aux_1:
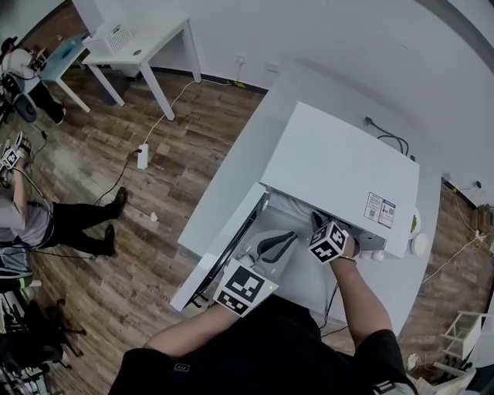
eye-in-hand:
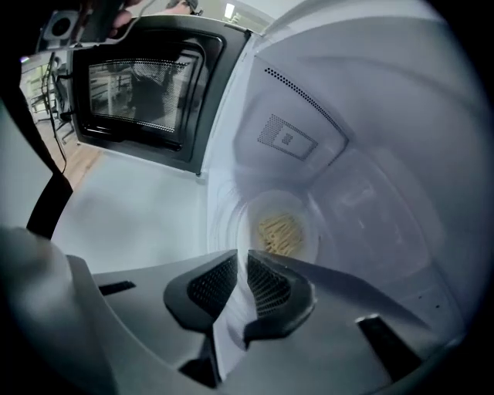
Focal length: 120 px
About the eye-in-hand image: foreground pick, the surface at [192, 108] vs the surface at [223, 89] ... The surface at [223, 89]
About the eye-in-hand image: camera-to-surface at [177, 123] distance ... 15.9 cm
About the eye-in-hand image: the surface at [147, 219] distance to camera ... 14.8 cm
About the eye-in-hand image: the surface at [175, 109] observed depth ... 14.3 cm
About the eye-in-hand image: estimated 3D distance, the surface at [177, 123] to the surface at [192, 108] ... 3.8 cm
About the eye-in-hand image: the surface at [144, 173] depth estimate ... 17.7 cm
